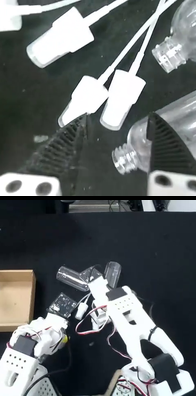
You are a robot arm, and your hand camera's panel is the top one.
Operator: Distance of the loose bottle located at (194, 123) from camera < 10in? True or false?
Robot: True.
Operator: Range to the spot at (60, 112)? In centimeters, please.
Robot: Roughly 15cm.
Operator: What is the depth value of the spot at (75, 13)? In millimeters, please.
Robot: Roughly 113mm.
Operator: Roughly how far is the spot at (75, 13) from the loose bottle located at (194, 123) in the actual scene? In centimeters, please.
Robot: Roughly 10cm.
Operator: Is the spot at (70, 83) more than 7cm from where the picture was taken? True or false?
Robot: True.
